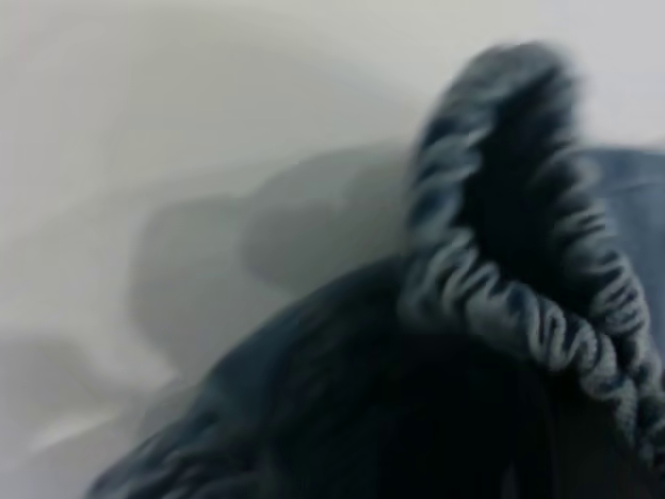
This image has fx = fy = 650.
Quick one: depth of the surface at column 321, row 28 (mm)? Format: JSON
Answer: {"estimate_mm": 235}
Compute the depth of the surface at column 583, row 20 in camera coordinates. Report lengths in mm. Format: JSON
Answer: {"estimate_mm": 302}
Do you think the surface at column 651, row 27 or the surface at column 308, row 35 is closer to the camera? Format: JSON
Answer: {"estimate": "surface at column 308, row 35"}
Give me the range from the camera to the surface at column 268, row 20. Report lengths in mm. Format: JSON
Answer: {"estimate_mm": 226}
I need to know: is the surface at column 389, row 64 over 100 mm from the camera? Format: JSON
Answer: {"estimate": true}
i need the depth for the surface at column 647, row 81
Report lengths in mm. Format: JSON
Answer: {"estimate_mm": 311}
